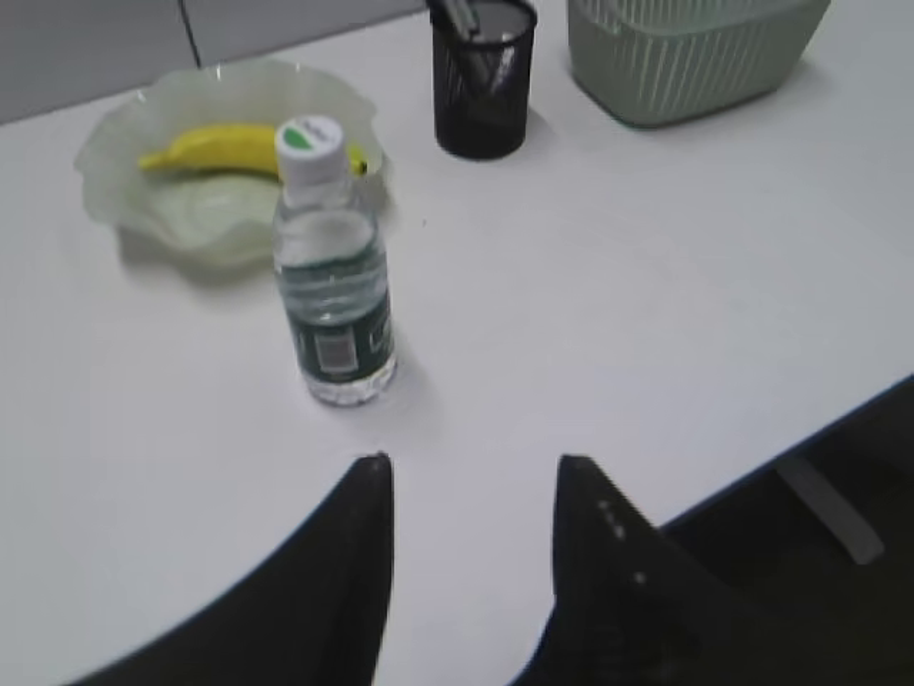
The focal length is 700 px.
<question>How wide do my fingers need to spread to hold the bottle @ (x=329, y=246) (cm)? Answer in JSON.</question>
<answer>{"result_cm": 5.5}</answer>
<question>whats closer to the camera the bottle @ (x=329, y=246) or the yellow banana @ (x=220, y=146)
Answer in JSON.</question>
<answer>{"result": "bottle"}</answer>
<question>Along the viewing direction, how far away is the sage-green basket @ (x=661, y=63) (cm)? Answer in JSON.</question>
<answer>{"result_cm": 55.5}</answer>
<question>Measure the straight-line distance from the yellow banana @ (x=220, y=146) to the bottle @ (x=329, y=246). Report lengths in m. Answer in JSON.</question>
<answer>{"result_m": 0.262}</answer>
